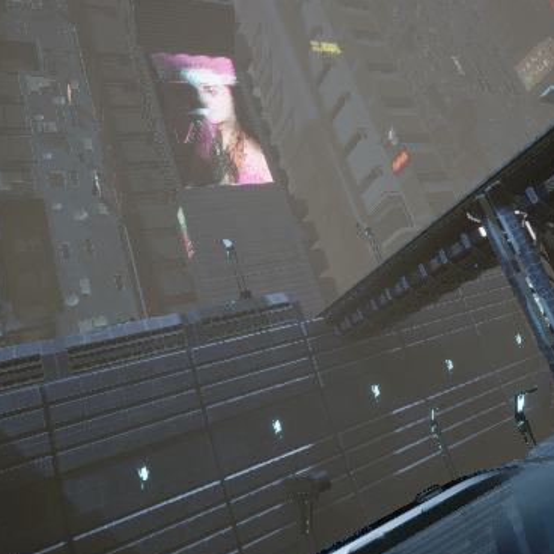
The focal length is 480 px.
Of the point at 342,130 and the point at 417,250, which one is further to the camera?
the point at 342,130

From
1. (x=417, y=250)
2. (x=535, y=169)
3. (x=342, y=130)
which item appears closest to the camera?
(x=535, y=169)

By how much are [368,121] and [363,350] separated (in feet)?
149

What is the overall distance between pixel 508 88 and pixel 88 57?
193 ft

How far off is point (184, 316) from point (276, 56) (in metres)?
66.3

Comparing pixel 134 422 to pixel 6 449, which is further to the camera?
pixel 134 422

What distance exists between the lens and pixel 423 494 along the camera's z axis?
7237mm

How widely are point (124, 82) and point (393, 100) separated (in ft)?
114

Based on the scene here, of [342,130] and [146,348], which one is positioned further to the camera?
[342,130]

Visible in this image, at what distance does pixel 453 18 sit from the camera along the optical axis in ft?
237

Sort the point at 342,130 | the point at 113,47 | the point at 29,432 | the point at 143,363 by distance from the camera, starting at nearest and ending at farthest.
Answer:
the point at 29,432 < the point at 143,363 < the point at 113,47 < the point at 342,130

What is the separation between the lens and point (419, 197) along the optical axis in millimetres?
58252

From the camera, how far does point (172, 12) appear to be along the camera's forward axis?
44231mm

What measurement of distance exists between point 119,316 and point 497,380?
85.6 feet

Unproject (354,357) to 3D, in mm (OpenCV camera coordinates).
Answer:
(4381, 4400, 26354)

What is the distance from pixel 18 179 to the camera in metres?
37.4

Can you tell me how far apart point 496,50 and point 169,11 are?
180 feet

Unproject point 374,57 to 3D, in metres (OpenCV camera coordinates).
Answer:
(13.80, -30.79, 65.50)

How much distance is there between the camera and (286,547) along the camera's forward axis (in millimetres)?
21589

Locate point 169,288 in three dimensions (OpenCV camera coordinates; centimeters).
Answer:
(-828, 82, 3950)

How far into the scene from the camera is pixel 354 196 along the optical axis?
215 ft

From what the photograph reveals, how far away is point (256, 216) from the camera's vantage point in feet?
136

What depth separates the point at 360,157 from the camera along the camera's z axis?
62.9 metres
